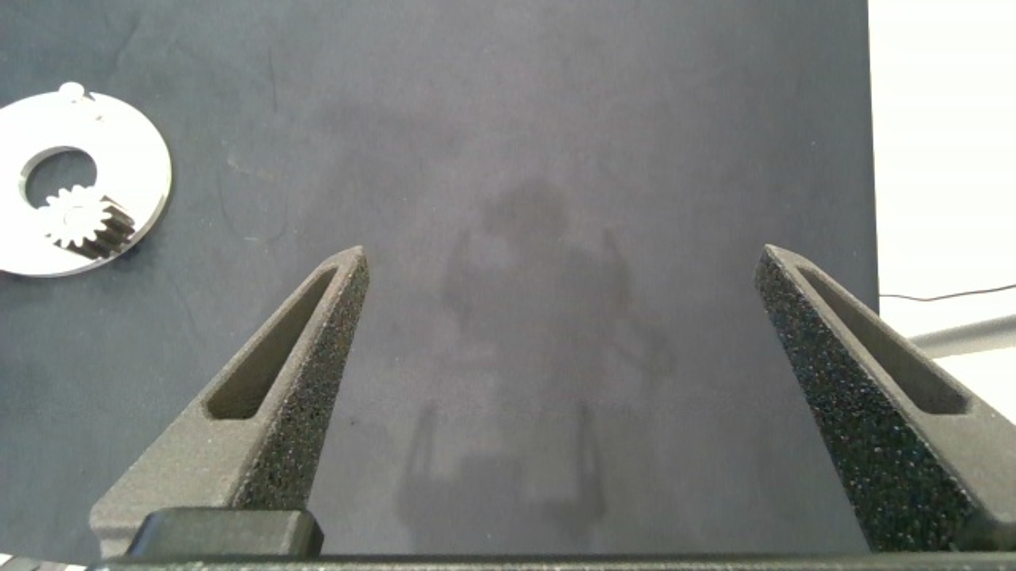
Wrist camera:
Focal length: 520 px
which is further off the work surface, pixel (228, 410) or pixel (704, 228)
Pixel (228, 410).
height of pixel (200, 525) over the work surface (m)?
About 0.279 metres.
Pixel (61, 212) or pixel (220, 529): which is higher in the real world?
Pixel (220, 529).
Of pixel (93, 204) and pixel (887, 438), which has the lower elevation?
Pixel (93, 204).
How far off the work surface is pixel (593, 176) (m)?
About 0.000 metres.
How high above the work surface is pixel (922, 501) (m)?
About 0.278 metres.
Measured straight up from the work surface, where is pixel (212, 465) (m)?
About 0.274 metres.
